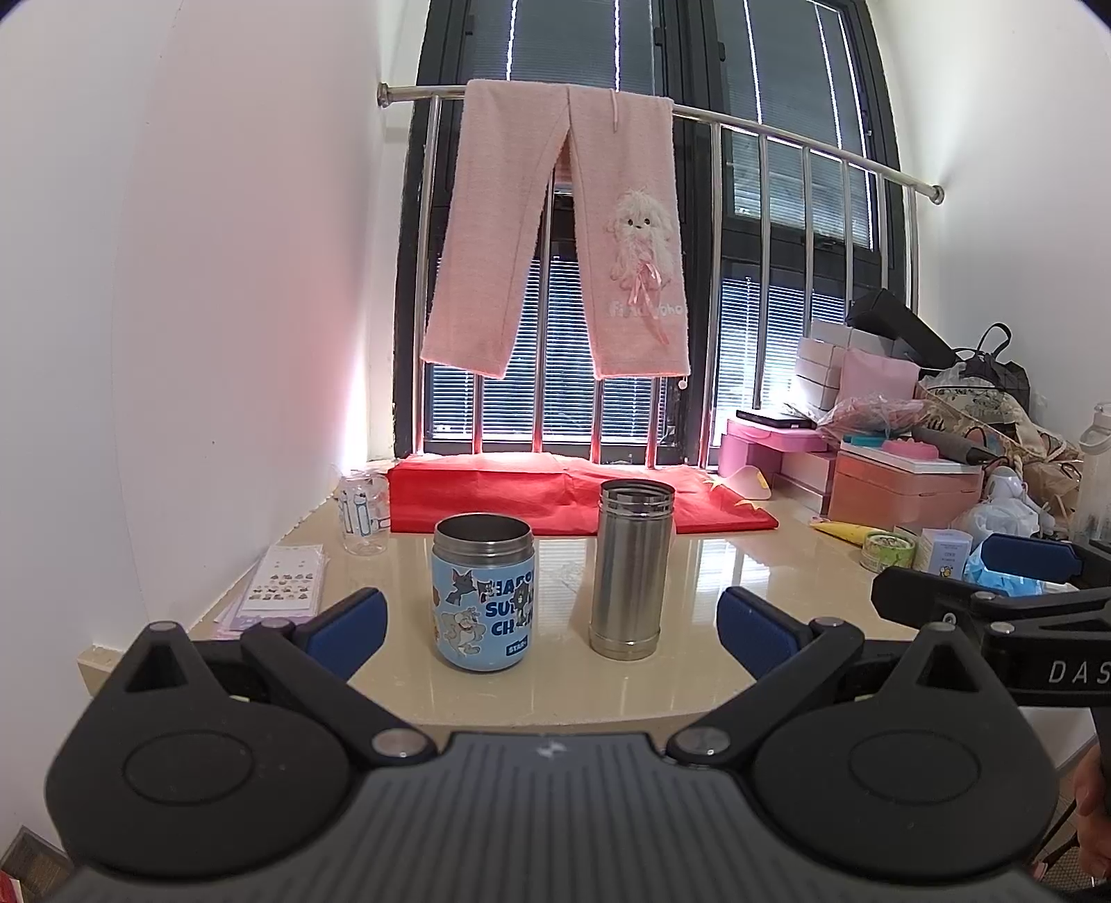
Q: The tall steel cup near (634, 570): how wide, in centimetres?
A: I'd say 5.9 centimetres.
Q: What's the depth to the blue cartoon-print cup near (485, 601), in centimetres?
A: I'd estimate 36.6 centimetres.
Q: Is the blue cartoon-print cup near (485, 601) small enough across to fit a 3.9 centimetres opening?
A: No.
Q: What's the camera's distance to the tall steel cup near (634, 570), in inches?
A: 16.0 inches or so.
